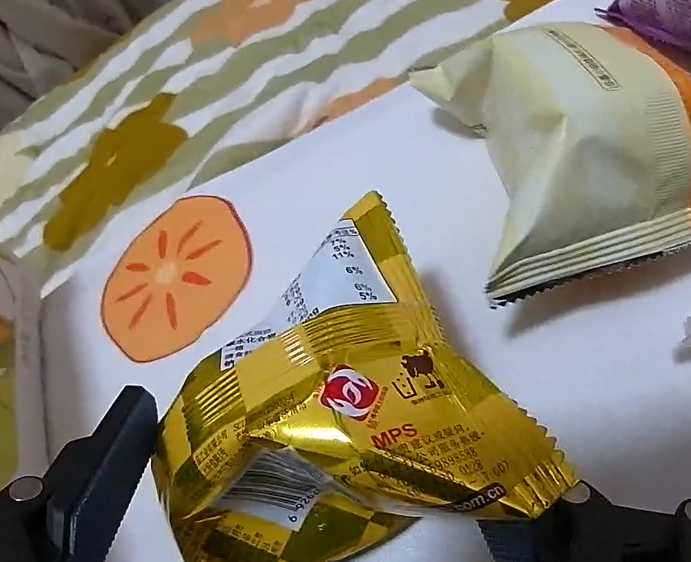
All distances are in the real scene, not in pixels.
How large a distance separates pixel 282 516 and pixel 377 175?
0.137 meters

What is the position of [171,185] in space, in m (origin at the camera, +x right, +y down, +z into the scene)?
(-0.210, -0.117, 0.543)

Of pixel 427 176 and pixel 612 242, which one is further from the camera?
pixel 427 176

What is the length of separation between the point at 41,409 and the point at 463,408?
0.187m

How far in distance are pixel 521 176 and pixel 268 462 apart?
9.7 centimetres

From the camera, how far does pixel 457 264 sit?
6.26 inches

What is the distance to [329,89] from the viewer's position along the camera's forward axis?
548 millimetres

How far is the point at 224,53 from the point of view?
696mm

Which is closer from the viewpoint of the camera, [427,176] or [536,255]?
[536,255]

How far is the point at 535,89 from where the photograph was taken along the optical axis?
118 mm

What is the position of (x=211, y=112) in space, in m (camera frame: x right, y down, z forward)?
(-0.182, -0.233, 0.611)

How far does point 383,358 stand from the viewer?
9.2cm

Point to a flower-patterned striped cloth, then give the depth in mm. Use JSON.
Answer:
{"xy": [270, 31], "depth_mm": 688}

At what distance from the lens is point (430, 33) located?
53.9 cm

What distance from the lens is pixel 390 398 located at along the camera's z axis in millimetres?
86

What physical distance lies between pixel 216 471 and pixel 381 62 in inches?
21.84

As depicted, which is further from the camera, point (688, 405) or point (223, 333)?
point (223, 333)

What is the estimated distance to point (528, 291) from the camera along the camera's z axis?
119 mm
